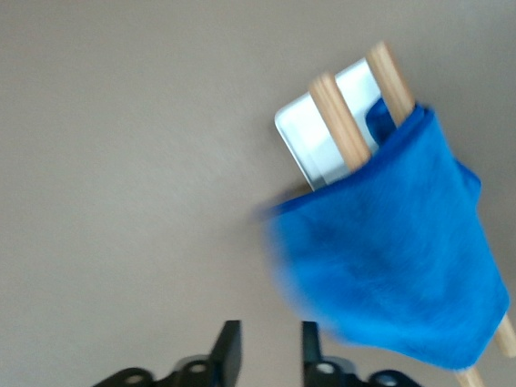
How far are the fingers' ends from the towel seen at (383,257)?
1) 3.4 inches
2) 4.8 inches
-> 1)
